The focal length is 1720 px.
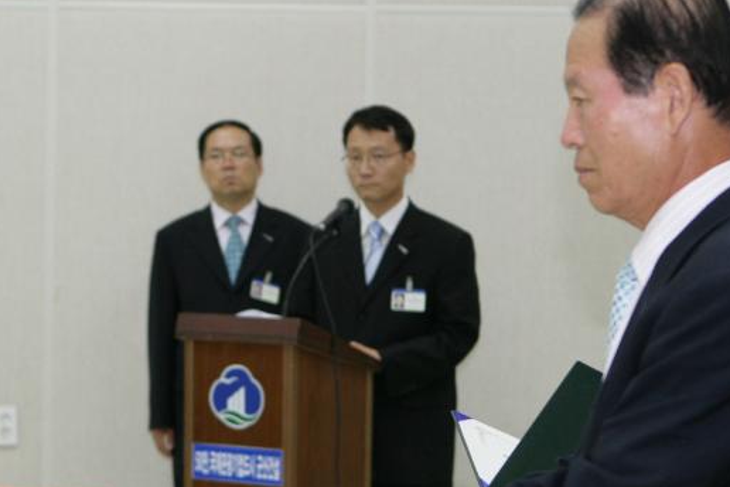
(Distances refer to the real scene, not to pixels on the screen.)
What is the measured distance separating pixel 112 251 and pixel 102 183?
0.85ft

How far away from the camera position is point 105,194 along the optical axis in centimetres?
652

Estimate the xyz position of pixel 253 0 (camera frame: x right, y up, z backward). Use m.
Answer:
(-0.42, 0.91, -6.54)

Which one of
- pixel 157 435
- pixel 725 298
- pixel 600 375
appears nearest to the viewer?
pixel 725 298

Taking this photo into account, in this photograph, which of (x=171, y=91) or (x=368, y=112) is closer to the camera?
(x=368, y=112)

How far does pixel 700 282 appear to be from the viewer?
1.65 metres

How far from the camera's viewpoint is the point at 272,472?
4.71 m

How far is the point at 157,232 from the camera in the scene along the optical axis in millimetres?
6066

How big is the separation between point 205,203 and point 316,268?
1.44 meters

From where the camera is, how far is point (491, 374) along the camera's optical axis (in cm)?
649

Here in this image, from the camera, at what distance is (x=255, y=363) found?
474 centimetres

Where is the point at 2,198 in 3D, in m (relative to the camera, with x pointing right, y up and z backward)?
(-1.38, 0.17, -6.52)

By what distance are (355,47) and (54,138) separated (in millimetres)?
1191

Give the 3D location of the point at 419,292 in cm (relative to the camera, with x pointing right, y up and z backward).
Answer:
(17, -15, -533)

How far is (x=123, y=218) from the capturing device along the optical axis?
6.52 m

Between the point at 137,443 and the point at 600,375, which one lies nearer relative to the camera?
the point at 600,375

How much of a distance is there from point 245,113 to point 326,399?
1929 millimetres

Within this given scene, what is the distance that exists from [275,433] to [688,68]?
121 inches

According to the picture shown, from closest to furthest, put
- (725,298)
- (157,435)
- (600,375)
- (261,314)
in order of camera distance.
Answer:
(725,298) < (600,375) < (261,314) < (157,435)

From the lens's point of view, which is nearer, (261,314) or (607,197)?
(607,197)

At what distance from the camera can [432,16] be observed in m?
6.51

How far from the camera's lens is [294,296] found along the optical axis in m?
5.43

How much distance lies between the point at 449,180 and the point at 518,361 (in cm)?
72
